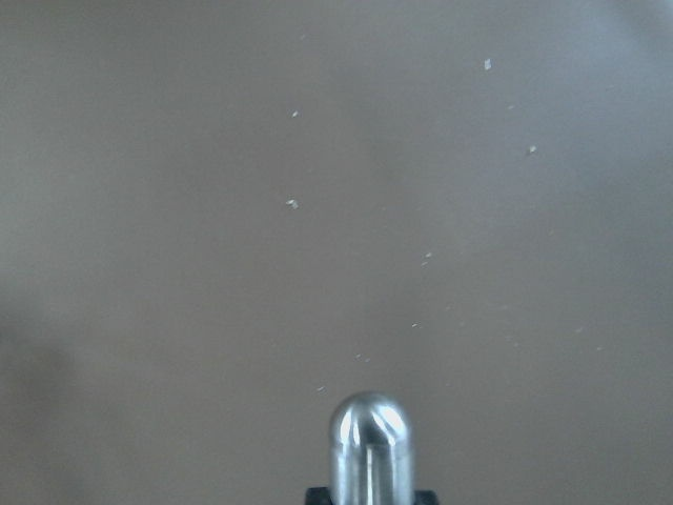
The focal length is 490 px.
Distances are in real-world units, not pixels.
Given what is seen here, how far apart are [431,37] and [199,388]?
0.951ft

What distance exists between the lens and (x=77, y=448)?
30.0 cm

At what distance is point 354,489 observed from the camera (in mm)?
161

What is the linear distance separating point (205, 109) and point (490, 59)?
0.206 m

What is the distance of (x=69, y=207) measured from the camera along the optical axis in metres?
0.319

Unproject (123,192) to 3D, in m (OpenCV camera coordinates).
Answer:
(-0.141, -0.042, 0.323)

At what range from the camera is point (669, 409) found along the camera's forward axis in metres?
0.331

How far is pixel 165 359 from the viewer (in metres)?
0.311

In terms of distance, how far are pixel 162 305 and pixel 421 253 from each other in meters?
0.174

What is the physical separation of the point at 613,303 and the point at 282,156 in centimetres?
24.9

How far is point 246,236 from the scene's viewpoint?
1.065 feet

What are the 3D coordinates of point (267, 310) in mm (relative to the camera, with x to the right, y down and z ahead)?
(-45, 36, 319)

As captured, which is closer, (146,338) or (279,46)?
(146,338)

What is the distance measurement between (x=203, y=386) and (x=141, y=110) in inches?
7.41

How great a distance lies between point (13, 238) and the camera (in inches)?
12.37

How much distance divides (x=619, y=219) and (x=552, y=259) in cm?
5.9

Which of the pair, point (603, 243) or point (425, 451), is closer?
point (425, 451)

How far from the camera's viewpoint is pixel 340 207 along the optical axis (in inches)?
13.06

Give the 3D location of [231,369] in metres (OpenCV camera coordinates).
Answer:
(-0.067, 0.073, 0.313)

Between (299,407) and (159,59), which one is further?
(159,59)

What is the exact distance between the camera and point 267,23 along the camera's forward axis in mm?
345
